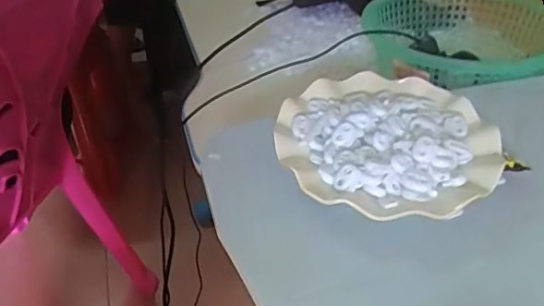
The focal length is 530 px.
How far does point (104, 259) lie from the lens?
1.419m

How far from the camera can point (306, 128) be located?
44.6 cm

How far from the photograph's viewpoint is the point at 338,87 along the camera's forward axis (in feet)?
1.596

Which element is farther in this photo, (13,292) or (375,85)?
(13,292)

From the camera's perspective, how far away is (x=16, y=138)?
686 millimetres

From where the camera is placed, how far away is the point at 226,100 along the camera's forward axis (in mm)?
601

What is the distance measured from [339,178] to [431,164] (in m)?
0.072

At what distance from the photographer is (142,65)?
218.1 centimetres

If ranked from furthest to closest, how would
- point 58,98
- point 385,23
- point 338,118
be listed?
point 58,98 > point 385,23 > point 338,118

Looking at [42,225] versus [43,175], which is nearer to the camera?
[43,175]

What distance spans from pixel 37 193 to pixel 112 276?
562 mm

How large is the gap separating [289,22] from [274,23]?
3.5 centimetres

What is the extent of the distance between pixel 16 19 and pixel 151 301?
0.898 m

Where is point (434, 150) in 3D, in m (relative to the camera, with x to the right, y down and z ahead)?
(0.125, -0.002, 0.405)

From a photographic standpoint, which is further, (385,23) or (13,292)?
(13,292)

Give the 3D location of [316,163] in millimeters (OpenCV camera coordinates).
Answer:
(35, 8, 417)

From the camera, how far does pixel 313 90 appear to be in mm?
486

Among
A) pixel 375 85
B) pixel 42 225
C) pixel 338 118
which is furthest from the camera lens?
pixel 42 225

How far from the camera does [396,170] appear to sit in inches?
15.60

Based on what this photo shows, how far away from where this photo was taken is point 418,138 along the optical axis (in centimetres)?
41.2

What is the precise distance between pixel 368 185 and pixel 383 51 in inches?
14.36

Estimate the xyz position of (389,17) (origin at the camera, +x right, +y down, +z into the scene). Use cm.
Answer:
(15.0, -17.4, 67.6)

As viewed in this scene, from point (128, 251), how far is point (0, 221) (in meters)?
0.588
